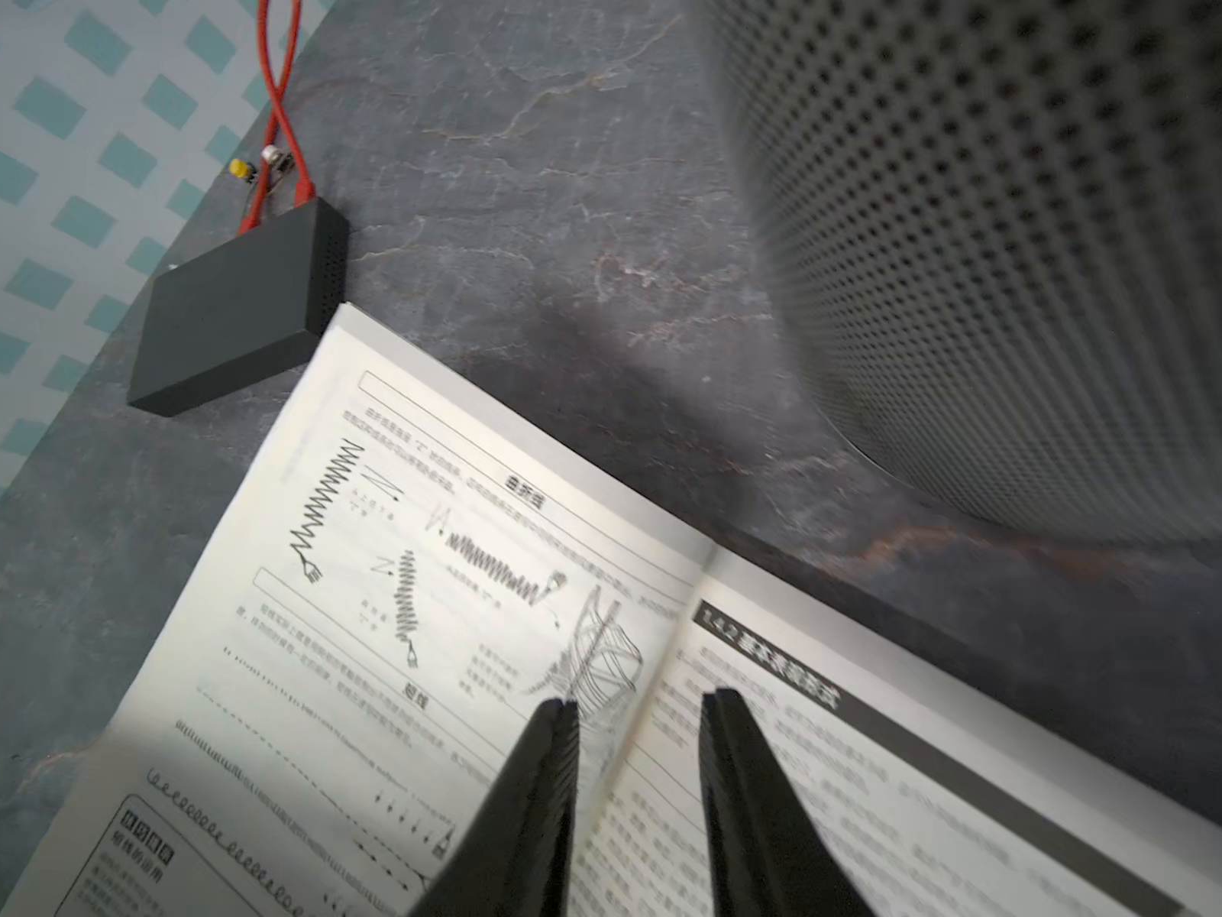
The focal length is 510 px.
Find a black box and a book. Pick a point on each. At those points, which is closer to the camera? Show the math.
Black box: pixel (240, 310), depth ≈ 33.4 cm
Book: pixel (434, 578), depth ≈ 18.2 cm
Depths: 18.2 < 33.4
Closer to the camera: book
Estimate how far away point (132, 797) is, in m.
0.181
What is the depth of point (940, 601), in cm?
18.6
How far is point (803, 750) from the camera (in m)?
0.175
